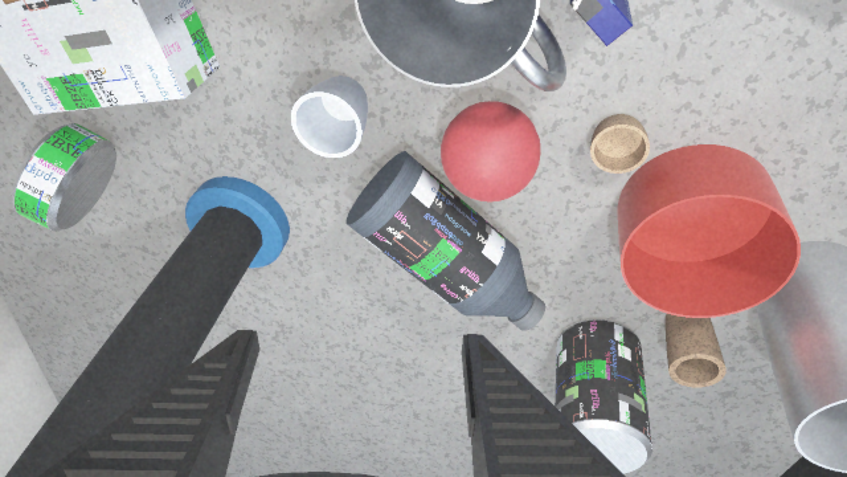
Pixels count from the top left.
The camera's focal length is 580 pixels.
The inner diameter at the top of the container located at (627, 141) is 3cm.
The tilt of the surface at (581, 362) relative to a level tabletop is 90°.
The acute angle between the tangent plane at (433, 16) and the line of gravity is 6°.
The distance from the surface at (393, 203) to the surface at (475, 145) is 7cm.
